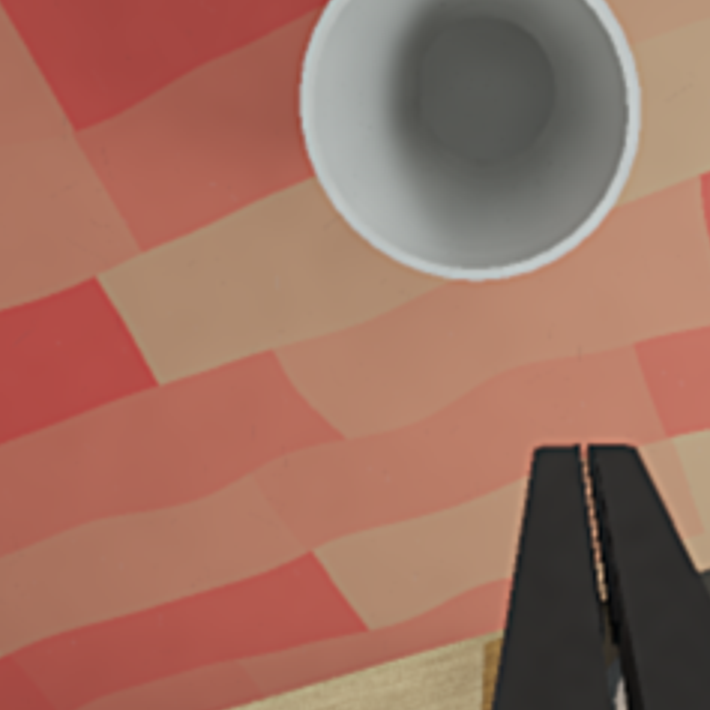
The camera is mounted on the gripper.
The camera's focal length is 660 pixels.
depth from camera for the cup at (471, 106)
Measure in inches. Roughly is fine. Leave out the unit.
10
How far do you reckon the cup at (471, 106) is from the surface at (154, 79) in inches? Roughly is fine. Leave out the unit.
5
Out of the surface at (492, 127) and the surface at (163, 369), which is closer in?
surface at (492, 127)
How far into the scene is the surface at (49, 187), counting from the camera in inches? Roughly is fine. Leave out the unit.
13
Need to know the nearer one: the surface at (253, 139) or the surface at (244, 501).
surface at (253, 139)
